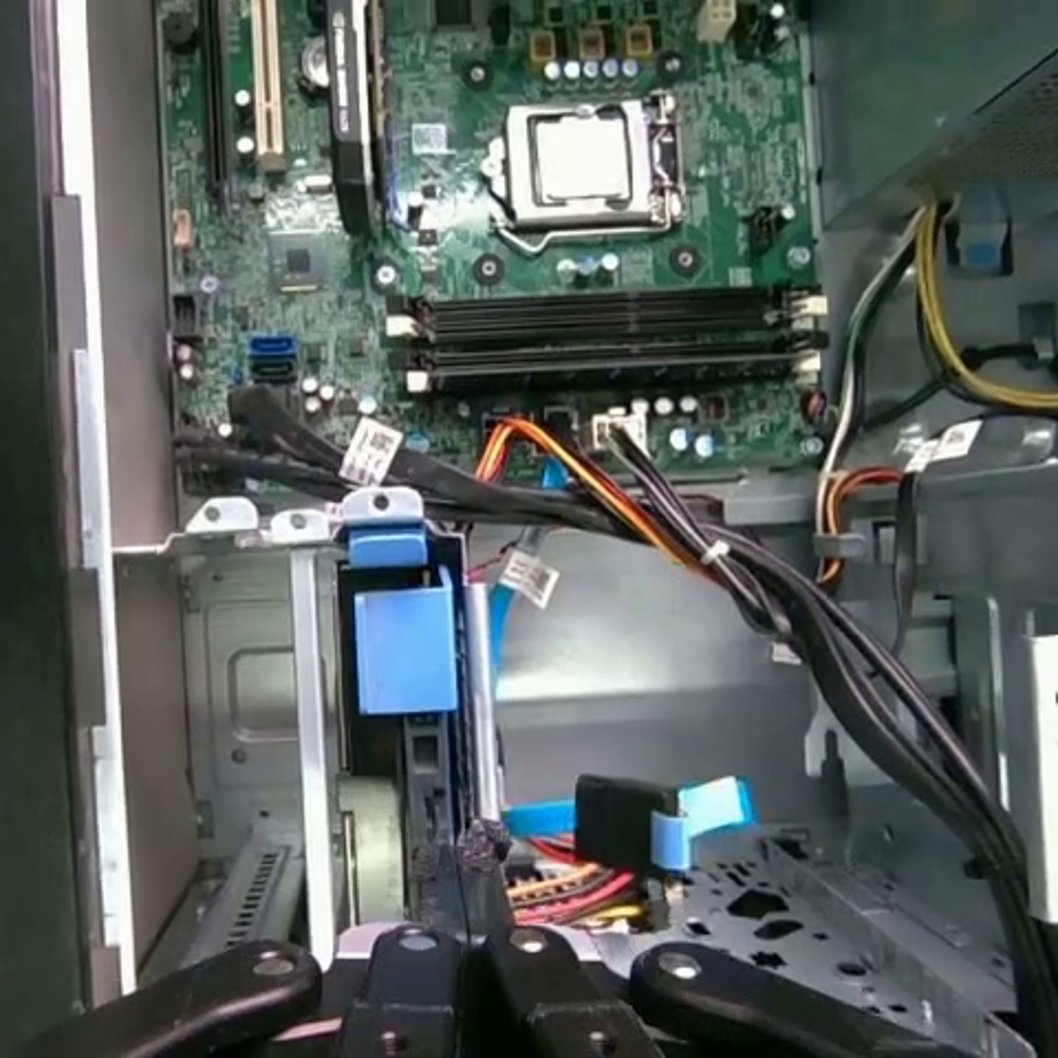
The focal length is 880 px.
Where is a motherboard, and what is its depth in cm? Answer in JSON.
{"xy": [455, 214], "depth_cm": 33.0}
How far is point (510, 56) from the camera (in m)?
0.33
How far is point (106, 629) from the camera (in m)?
0.18
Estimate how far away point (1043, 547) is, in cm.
22.3
